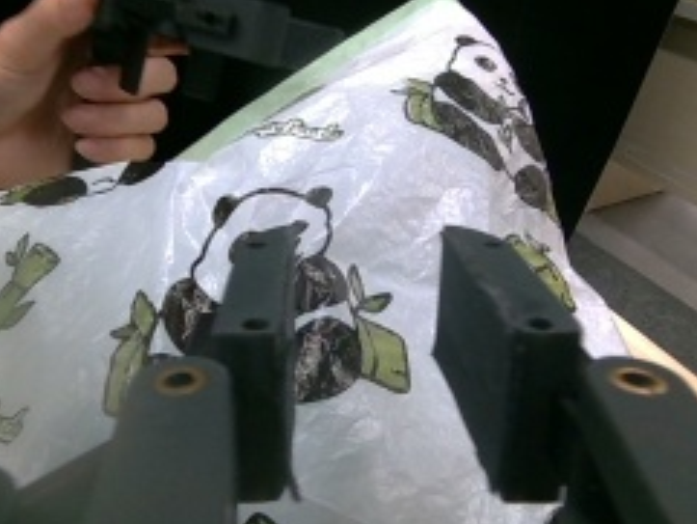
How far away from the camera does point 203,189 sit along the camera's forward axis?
192 mm

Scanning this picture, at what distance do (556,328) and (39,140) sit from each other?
34.5cm

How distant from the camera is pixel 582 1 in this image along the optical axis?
4.677 ft

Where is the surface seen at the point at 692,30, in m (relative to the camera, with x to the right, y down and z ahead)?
(0.855, -0.577, 1.583)

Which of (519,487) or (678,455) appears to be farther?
(519,487)

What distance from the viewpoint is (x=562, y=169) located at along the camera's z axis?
163.5 centimetres

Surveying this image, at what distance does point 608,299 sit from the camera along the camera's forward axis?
5.734ft

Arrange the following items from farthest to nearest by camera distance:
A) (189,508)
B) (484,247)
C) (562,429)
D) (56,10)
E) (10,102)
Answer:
(10,102) → (56,10) → (484,247) → (562,429) → (189,508)

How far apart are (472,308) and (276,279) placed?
3.0 cm

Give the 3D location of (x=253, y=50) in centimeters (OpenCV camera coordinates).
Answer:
(-4.0, -8.8, 25.6)

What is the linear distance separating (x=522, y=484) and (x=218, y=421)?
0.05 meters

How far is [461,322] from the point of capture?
0.340 feet

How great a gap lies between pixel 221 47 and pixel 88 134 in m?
0.12

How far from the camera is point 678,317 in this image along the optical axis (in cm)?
171.3

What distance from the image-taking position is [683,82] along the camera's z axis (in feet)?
5.38

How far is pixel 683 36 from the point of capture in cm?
160.7

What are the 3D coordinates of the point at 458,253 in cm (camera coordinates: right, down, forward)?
(1.9, -0.2, 11.0)

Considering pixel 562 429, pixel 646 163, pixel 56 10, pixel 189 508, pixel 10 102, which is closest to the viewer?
pixel 189 508

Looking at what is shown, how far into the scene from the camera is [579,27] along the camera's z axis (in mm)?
1456

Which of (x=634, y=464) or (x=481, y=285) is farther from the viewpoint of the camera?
(x=481, y=285)

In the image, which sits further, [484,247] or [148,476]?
[484,247]

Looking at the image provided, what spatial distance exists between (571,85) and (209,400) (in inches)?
63.89

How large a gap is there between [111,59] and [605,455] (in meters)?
0.32
